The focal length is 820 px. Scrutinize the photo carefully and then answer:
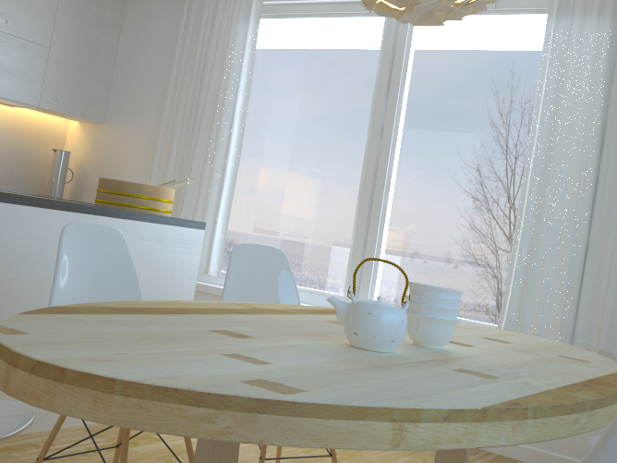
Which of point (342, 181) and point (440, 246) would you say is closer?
point (440, 246)

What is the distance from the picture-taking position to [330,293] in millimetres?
5023

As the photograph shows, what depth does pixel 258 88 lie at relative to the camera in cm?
548

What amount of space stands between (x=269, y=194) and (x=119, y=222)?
1789 millimetres

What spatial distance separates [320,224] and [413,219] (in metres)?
0.64

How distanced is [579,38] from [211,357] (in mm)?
3338

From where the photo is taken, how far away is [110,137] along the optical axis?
6.07 metres

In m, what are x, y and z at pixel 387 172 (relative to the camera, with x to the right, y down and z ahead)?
(0.47, -0.35, 4.87)

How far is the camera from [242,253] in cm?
322

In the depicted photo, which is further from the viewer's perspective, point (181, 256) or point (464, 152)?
point (464, 152)

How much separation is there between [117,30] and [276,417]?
5381mm

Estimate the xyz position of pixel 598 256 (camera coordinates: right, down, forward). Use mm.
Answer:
(1436, 123, 4031)

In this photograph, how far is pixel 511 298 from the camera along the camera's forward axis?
13.9 feet

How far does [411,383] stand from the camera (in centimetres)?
152

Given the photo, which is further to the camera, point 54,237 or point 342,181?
point 342,181

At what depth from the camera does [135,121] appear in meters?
5.94

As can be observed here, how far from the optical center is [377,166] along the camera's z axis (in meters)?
4.94

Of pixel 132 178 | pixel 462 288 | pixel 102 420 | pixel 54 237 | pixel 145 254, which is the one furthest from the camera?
pixel 132 178

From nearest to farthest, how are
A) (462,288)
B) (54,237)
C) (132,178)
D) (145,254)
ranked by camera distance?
(54,237) < (145,254) < (462,288) < (132,178)

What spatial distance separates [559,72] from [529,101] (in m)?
0.25

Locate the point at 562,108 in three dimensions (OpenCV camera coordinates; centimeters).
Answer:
(132, -64, 418)

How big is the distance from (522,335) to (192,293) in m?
1.79

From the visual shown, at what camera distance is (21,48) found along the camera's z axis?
5.43 metres
